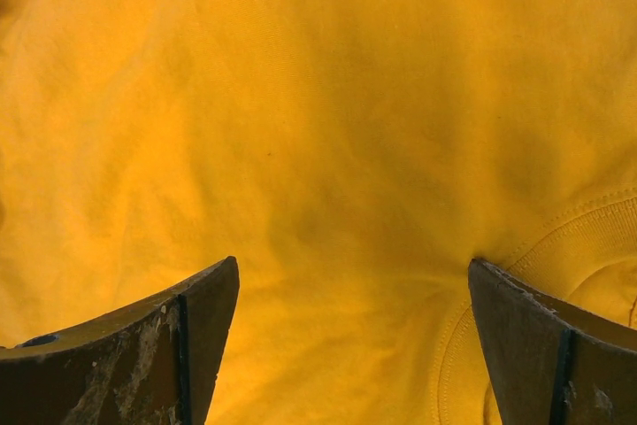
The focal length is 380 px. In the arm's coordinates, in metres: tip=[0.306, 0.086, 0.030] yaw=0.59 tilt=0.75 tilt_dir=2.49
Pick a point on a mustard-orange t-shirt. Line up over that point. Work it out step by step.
Mustard-orange t-shirt: at (356, 142)
Spot straight below the gripper: (363, 257)
Offset right in the picture ≈ -0.004 m
Offset up in the picture ≈ 0.048 m
Picture right, in the arm's axes = (cos(yaw), sin(yaw)) = (cos(0.59), sin(0.59)) = (0.831, 0.556)
Picture up, in the arm's axes = (-sin(yaw), cos(yaw)) = (-0.556, 0.831)
Move = offset right × picture right + offset up × picture up = -0.004 × (0.831, 0.556) + 0.048 × (-0.556, 0.831) = (-0.030, 0.038) m
Goal = tip + move = (0.306, 0.086) + (-0.030, 0.038) = (0.276, 0.124) m
Distance to move = √((-0.030)² + 0.038²) = 0.048 m
Lined up to begin with (within 0.02 m)? 0.048 ≥ 0.02, so no
